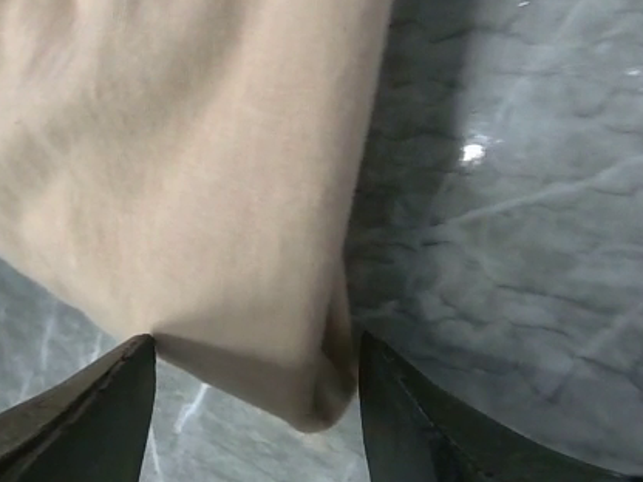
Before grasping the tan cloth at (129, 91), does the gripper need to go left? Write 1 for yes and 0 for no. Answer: 1
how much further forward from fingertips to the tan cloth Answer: roughly 2.6cm
